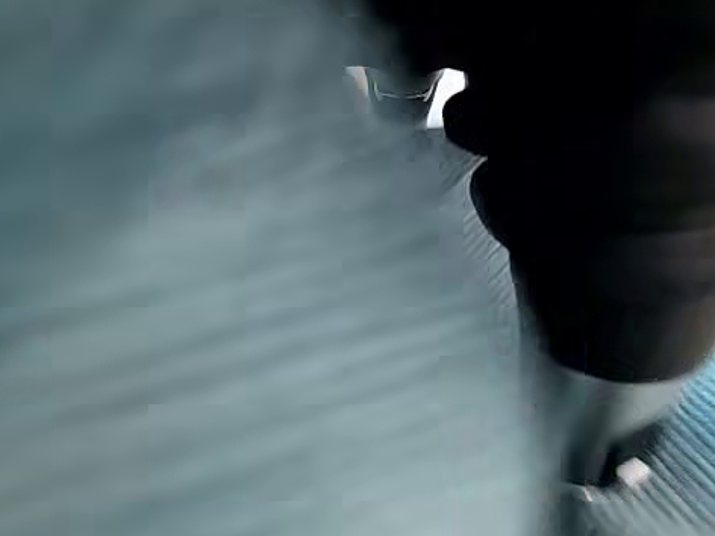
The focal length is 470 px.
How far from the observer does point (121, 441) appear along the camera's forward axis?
79 millimetres

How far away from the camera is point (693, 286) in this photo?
8.4 cm

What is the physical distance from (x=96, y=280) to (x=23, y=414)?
1.07 inches

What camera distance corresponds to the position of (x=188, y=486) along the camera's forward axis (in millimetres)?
78

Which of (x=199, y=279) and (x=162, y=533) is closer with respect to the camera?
(x=162, y=533)

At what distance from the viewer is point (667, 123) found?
0.07 m

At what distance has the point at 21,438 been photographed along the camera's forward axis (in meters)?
0.08

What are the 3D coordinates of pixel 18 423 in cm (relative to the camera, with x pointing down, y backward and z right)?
(2.6, -7.7, -5.7)

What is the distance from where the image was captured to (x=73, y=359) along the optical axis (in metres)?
0.08

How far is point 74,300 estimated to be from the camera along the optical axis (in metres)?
0.09

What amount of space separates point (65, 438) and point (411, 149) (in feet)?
0.29

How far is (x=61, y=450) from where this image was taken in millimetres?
76

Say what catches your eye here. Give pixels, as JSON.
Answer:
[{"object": "blue cloth", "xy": [159, 299]}]

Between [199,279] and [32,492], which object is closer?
[32,492]

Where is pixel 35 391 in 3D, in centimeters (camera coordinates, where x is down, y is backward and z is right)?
(2.1, -7.9, -5.5)

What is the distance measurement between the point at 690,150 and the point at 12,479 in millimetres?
117
